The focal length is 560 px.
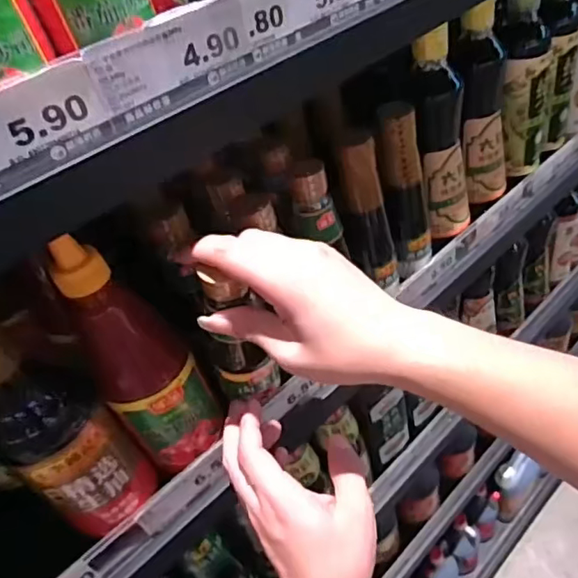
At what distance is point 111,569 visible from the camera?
448mm

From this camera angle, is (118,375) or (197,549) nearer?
(118,375)

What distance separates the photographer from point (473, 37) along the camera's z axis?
0.51m

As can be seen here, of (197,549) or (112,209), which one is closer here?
(112,209)

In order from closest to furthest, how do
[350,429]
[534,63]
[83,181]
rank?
[83,181] < [534,63] < [350,429]

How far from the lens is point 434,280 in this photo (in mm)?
580

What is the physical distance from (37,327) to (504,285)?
60.8 centimetres

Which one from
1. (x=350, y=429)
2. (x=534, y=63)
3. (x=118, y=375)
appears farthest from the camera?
(x=350, y=429)

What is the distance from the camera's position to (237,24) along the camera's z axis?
0.31 metres

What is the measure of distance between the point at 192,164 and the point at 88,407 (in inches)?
8.38

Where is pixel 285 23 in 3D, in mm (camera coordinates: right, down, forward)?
(0, -155, 329)

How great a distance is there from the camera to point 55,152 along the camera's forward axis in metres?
0.28

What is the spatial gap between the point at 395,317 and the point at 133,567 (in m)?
0.30

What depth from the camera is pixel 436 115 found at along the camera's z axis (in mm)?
510

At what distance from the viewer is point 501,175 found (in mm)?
607

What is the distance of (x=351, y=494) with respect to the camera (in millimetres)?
399

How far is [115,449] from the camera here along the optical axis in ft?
1.44

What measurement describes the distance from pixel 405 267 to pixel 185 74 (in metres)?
0.32

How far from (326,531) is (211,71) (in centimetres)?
30.4

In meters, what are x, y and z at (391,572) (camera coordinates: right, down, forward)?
(0.184, 0.497, 0.954)

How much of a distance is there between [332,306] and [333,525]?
0.17m

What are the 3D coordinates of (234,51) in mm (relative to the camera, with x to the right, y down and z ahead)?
(-28, -132, 318)
